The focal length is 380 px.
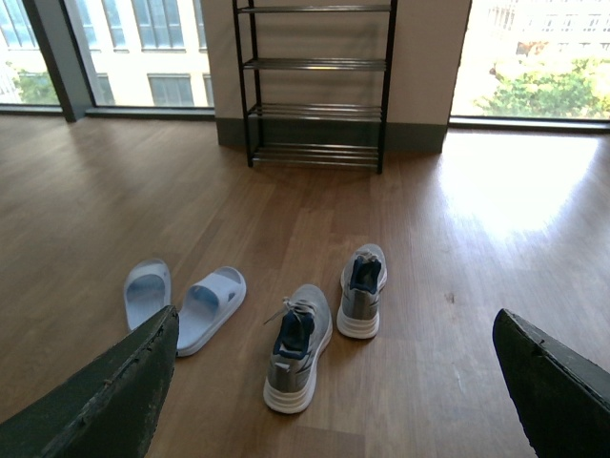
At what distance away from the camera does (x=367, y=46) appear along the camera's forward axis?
4.466 ft

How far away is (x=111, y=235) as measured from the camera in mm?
1079

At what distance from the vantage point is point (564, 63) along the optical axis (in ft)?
5.614

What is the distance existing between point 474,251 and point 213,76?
118.1 centimetres

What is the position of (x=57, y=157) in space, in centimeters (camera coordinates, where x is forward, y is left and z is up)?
(158.9, 104.6, 31.9)

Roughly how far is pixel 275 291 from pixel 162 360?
789 mm

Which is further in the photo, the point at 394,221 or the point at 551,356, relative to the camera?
the point at 394,221

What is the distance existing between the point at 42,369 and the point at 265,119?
118.7 cm

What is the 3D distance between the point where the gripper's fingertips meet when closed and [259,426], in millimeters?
596

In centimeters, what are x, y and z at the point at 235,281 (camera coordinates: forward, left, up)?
(83.7, 15.3, -10.5)

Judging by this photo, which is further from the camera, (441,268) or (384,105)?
(384,105)

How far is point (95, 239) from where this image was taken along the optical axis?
1062 millimetres

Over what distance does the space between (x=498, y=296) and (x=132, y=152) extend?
1.502m

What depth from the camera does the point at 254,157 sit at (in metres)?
1.562

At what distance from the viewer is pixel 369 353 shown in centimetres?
72.5

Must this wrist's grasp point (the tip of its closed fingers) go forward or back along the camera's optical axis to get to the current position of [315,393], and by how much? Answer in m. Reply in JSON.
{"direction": "forward", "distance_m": 0.559}

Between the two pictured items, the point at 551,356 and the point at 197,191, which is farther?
the point at 197,191

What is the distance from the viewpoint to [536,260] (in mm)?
955

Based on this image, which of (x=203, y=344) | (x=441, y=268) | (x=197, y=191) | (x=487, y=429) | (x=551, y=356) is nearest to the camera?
(x=551, y=356)

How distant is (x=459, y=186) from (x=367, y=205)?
1.193 ft

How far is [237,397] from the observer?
25.90 inches

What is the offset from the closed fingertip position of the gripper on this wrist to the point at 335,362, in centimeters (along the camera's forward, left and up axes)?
(61.0, -4.8, -21.9)

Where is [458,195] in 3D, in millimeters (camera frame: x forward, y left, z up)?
(1260, -511, 127)

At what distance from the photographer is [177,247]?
3.351ft

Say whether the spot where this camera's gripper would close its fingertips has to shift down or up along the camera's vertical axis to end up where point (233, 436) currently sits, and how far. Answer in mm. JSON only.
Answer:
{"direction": "down", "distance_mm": 301}

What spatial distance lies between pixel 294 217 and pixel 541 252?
0.678 metres

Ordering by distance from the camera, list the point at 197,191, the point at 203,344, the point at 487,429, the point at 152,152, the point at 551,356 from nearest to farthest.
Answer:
the point at 551,356 < the point at 487,429 < the point at 203,344 < the point at 197,191 < the point at 152,152
